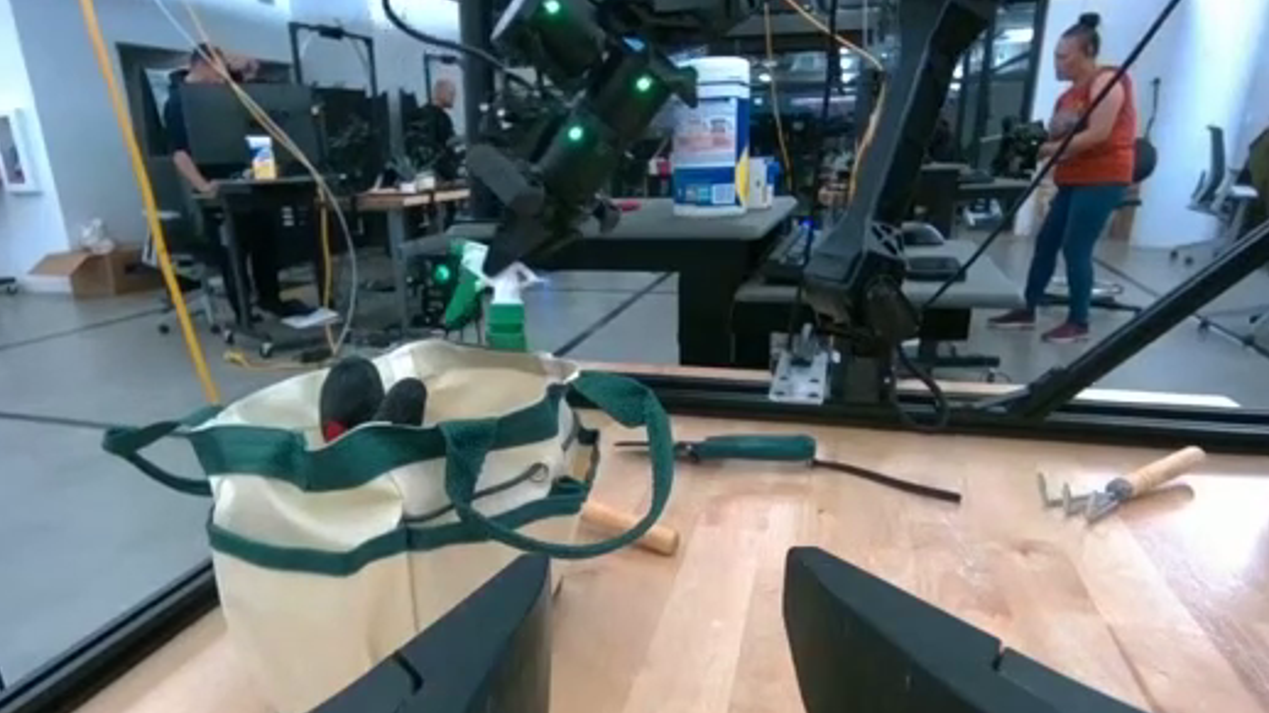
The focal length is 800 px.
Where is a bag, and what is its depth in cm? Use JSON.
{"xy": [368, 525], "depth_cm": 31.9}
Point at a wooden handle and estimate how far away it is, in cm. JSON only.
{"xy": [1179, 464], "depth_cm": 57.2}
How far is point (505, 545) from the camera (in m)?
0.351
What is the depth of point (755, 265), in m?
1.093
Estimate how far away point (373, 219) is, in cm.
475.9
